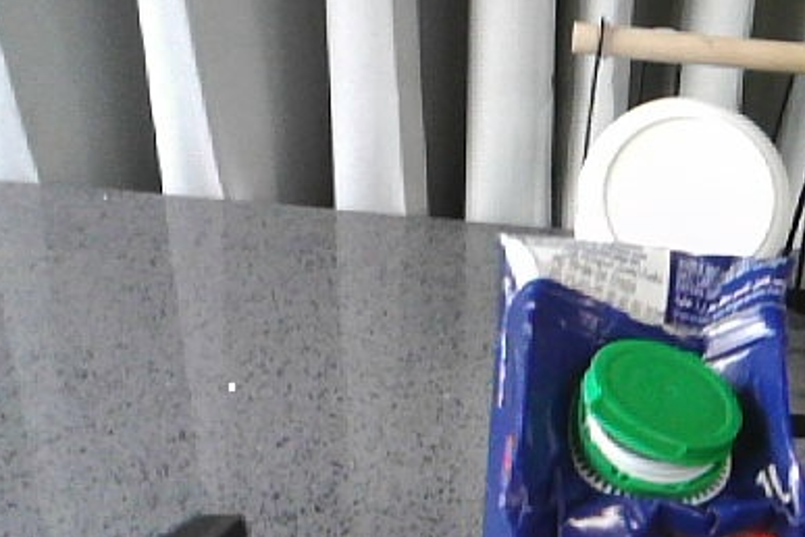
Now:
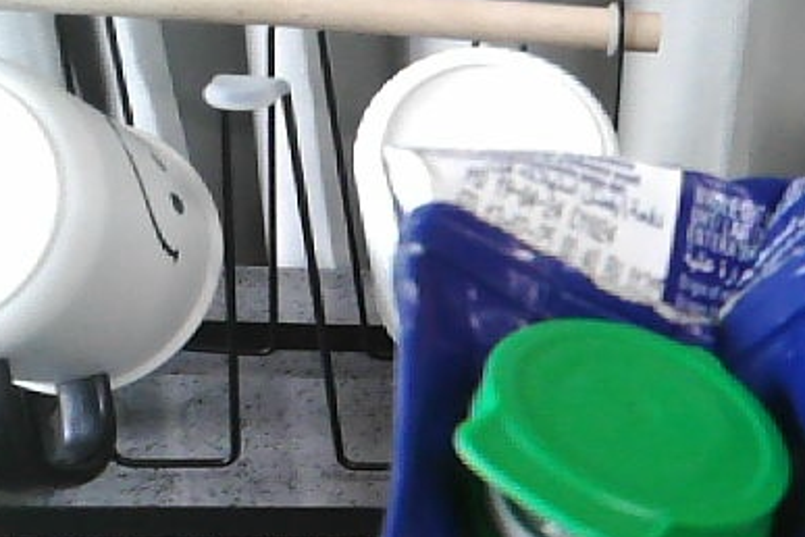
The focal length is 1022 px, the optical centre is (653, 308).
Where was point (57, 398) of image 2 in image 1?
hidden
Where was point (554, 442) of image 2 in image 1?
moved
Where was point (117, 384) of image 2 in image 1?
hidden
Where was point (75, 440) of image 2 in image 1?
hidden
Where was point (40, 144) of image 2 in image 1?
[763, 166]
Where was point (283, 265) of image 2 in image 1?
hidden
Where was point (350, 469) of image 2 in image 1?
out of view
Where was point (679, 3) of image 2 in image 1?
out of view
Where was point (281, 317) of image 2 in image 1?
hidden
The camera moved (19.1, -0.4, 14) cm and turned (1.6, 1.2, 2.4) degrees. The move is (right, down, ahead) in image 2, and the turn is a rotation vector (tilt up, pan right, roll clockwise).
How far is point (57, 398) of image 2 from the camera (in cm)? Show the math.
Match in image 1: hidden, so can't triangulate
Depth by eye ≈ 30.7 cm
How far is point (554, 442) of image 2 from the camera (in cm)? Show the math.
Match in image 1: it moved, so can't triangulate
Depth by eye ≈ 8.9 cm
